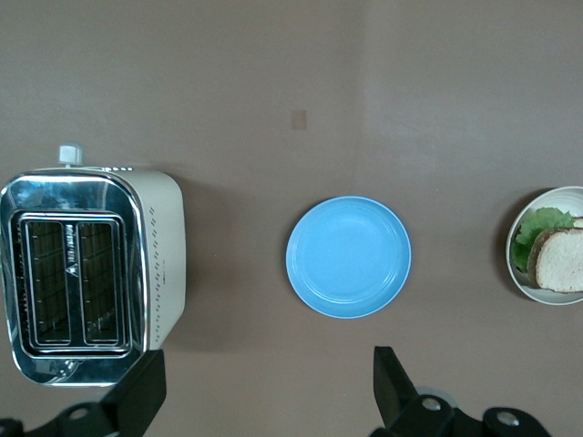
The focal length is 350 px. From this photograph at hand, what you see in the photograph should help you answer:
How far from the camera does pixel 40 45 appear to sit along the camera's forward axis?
51.0cm

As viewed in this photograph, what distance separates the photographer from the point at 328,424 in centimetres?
62.2

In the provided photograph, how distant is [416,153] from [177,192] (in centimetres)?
37.4

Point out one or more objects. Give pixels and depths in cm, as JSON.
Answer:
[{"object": "blue plate", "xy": [348, 256], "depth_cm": 57.1}, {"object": "sandwich", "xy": [559, 259], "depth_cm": 53.3}]

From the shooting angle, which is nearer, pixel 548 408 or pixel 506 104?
pixel 506 104

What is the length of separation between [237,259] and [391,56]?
15.59 inches

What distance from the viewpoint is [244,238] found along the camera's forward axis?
1.856 feet

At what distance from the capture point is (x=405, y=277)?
22.19 inches

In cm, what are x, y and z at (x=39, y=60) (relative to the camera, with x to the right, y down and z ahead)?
(-37.3, -23.7, 51.3)

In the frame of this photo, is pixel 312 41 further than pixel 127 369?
Yes

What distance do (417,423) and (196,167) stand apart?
0.51 metres

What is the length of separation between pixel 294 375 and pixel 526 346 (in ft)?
1.35

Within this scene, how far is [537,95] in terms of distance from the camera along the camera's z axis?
0.55m

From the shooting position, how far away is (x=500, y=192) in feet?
1.89

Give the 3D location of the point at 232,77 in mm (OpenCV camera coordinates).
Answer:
(-93, -218, 529)

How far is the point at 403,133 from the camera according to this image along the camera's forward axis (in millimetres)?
553

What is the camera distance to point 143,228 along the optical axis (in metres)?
0.38
